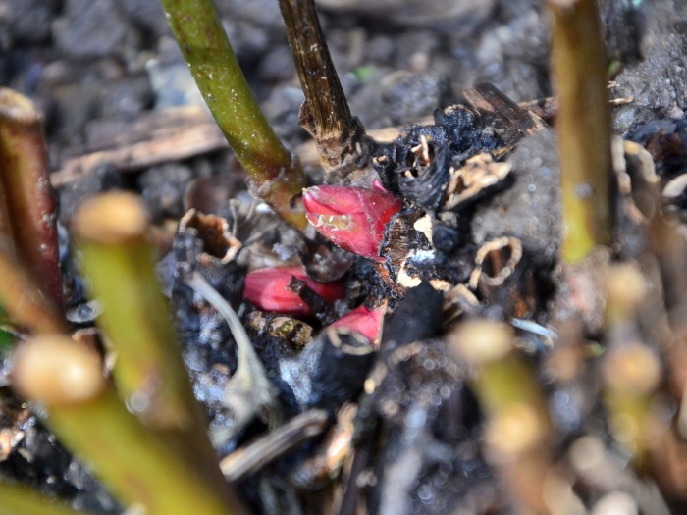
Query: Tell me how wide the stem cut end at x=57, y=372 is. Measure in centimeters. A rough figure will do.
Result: 1cm.
